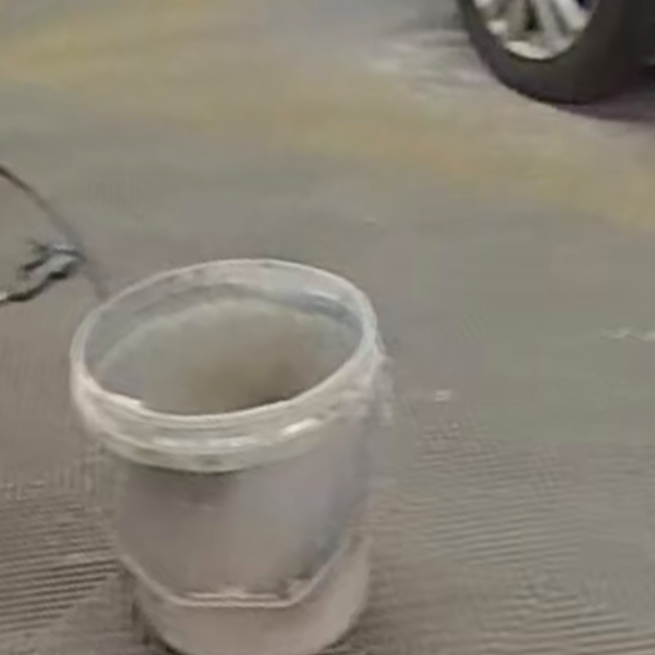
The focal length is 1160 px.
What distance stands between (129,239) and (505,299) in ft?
2.14

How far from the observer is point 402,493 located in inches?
55.53

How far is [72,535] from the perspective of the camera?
1.34 m

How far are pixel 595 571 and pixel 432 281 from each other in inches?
27.92

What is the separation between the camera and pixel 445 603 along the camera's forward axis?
1245 millimetres

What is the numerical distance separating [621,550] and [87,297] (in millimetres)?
960

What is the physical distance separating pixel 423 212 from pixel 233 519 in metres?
1.12

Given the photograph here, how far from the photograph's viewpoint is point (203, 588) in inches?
42.98

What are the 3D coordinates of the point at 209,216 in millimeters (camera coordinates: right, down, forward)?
(-217, -198, 2122)

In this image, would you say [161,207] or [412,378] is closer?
[412,378]

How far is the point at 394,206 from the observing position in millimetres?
2075

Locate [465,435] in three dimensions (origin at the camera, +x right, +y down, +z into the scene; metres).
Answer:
(0.177, 0.142, 1.511)

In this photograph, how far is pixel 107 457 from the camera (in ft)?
3.37

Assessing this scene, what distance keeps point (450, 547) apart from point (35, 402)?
630mm

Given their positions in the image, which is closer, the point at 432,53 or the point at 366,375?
the point at 366,375

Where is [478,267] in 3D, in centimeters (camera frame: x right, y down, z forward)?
(23.7, -9.1, 188.4)

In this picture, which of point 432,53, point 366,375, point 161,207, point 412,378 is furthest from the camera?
point 432,53

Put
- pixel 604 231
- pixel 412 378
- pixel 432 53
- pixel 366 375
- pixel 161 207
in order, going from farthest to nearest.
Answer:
1. pixel 432 53
2. pixel 161 207
3. pixel 604 231
4. pixel 412 378
5. pixel 366 375

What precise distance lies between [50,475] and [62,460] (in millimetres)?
28

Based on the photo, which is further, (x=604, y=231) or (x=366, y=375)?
(x=604, y=231)

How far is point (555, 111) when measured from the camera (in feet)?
7.53

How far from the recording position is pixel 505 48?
254.7 centimetres

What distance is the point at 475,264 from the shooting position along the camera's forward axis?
6.198 ft
